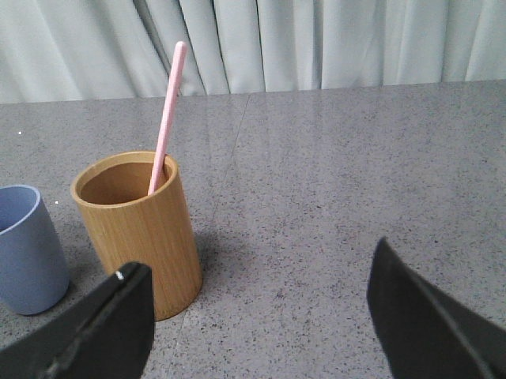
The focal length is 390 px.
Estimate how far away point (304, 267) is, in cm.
38.2
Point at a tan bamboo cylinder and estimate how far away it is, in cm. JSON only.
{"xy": [132, 225], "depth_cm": 28.5}
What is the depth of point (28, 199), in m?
0.36
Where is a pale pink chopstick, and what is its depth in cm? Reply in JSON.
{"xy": [179, 51], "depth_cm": 30.9}
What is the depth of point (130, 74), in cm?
79.3
